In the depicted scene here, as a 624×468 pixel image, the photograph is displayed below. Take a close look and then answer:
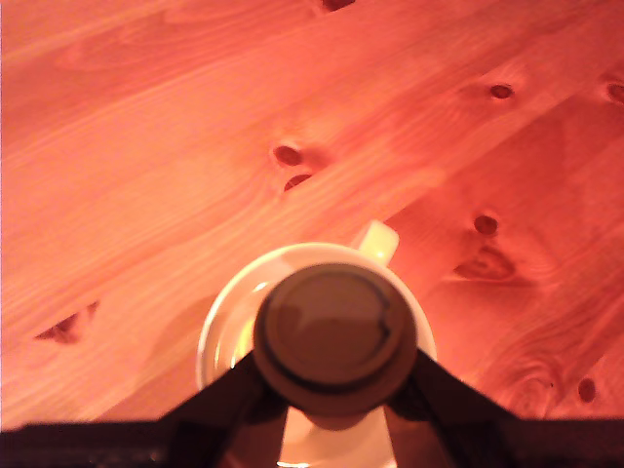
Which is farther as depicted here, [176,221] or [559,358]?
[559,358]

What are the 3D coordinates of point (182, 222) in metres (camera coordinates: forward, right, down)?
(0.235, -0.070, -0.008)

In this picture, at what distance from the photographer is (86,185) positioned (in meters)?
0.23

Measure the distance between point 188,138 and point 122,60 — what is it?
0.06 metres

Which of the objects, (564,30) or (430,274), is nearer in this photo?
(430,274)

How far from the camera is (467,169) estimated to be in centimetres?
28.7

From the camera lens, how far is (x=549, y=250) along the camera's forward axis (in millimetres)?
280

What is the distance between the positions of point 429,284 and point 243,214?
0.373ft

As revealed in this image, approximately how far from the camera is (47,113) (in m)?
0.24

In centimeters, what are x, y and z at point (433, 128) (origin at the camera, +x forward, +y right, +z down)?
(29.2, 7.8, -7.3)

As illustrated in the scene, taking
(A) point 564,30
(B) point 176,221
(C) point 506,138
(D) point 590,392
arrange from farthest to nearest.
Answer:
1. (A) point 564,30
2. (C) point 506,138
3. (D) point 590,392
4. (B) point 176,221

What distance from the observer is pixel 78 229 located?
22.2cm

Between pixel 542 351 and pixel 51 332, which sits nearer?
pixel 51 332

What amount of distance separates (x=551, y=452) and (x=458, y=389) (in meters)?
0.03

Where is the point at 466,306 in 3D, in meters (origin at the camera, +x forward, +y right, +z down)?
(0.255, 0.088, 0.040)

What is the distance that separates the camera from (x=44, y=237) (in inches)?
8.55

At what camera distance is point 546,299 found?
0.27 metres

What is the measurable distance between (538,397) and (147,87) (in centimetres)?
28.3

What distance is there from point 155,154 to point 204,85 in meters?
0.06

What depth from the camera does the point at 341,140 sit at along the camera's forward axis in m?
0.27

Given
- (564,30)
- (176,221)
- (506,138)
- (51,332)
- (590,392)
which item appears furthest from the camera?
(564,30)

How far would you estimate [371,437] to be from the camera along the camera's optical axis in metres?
0.15

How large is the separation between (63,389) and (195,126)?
150 mm
